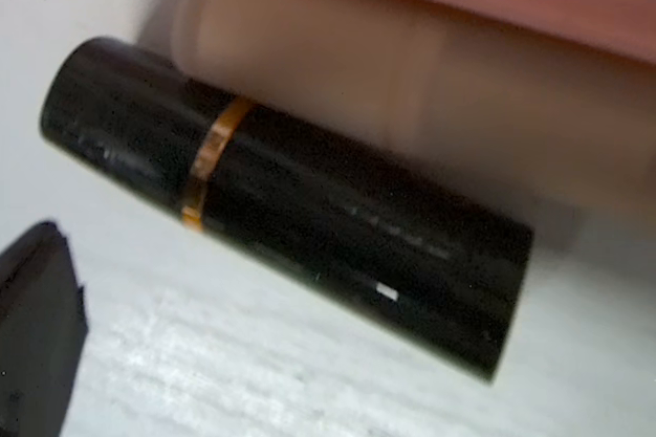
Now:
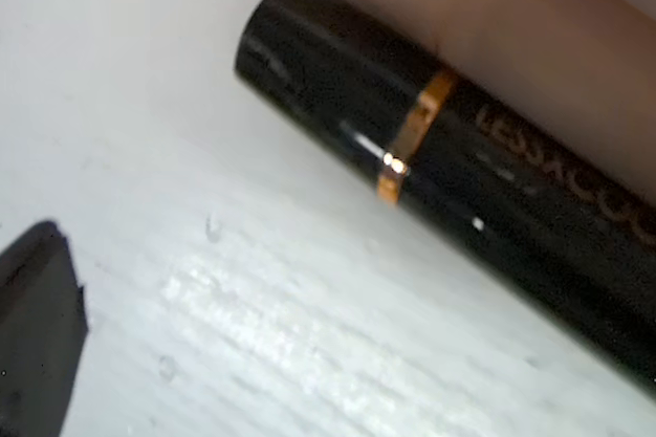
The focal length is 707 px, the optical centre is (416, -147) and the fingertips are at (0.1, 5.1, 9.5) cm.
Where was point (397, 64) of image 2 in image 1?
[190, 99]
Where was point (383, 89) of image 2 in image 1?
[177, 125]
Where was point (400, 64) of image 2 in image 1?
[193, 99]
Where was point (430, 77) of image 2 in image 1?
[222, 107]
